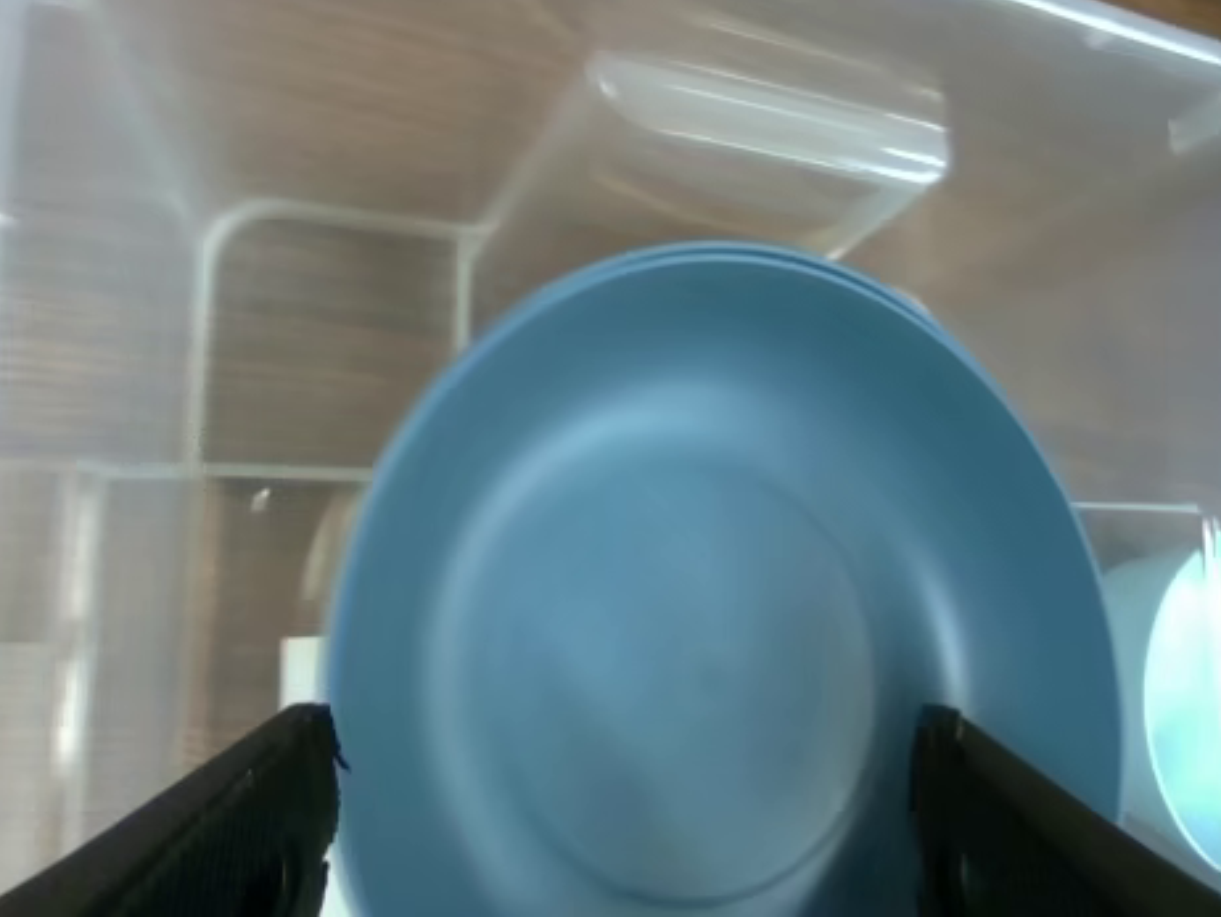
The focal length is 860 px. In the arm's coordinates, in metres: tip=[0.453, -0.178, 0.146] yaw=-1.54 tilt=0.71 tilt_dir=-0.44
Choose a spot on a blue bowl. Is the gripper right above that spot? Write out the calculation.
Blue bowl: pixel (704, 624)
Going straight down, the gripper lands at: (442, 657)
Gap right in the picture ≈ 0.075 m
Gap up in the picture ≈ 0.006 m
Picture right, in the arm's axes = (cos(yaw), sin(yaw)) = (cos(-1.54), sin(-1.54)) = (0.031, -1.000)
Picture up, in the arm's axes = (-sin(yaw), cos(yaw)) = (1.000, 0.031)
Move = gap right * picture right + gap up * picture up = 0.075 * (0.031, -1.000) + 0.006 * (1.000, 0.031) = (0.008, -0.075) m
Target = tip + move = (0.453, -0.178) + (0.008, -0.075) = (0.461, -0.253) m
Distance to move = sqrt(0.008^2 + (-0.075)^2) = 0.075 m
Lined up (within 0.02 m)? 0.075 >= 0.02, so no
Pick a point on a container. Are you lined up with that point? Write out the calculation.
Container: pixel (46, 281)
Going straight down, the gripper lands at: (442, 657)
Gap right in the picture ≈ -0.099 m
Gap up in the picture ≈ 0.093 m
Picture right, in the arm's axes = (cos(yaw), sin(yaw)) = (cos(-1.54), sin(-1.54)) = (0.031, -1.000)
Picture up, in the arm's axes = (-sin(yaw), cos(yaw)) = (1.000, 0.031)
Move = gap right * picture right + gap up * picture up = -0.099 * (0.031, -1.000) + 0.093 * (1.000, 0.031) = (0.090, 0.102) m
Target = tip + move = (0.453, -0.178) + (0.090, 0.102) = (0.543, -0.076) m
Distance to move = sqrt(0.090^2 + 0.102^2) = 0.136 m
Lined up (within 0.02 m)? 0.136 >= 0.02, so no
